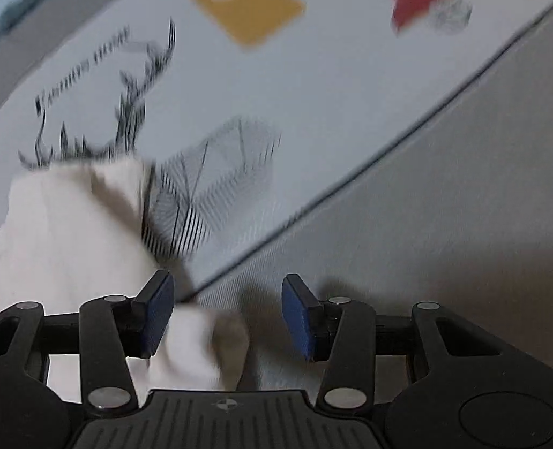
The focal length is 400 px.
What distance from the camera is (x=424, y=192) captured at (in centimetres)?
20.0

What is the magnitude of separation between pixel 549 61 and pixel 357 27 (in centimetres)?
13.3

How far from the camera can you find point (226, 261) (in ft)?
0.731

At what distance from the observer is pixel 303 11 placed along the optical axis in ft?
0.858

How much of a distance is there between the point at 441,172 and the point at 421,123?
0.032m

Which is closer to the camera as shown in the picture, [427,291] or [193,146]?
[427,291]

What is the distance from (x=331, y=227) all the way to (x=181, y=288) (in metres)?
0.091

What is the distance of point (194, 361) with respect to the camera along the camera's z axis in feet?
0.528

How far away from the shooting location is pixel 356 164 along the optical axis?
21.7cm

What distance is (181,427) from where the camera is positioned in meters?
0.053

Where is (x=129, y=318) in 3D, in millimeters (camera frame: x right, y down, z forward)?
(-37, 25, 97)

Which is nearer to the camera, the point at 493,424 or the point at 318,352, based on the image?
the point at 493,424

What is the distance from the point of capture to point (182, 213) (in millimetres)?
241

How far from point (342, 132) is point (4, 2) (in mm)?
498

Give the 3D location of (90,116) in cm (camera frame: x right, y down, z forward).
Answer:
(-15.2, -8.8, 29.7)

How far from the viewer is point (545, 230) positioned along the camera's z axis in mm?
174

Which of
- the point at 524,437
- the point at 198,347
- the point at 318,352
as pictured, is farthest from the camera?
the point at 198,347

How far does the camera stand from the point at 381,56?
0.232 meters

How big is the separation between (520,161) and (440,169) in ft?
0.155

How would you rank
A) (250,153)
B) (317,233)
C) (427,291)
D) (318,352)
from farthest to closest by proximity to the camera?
(250,153), (317,233), (427,291), (318,352)

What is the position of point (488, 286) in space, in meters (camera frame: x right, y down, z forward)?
(0.105, 0.032, 0.177)
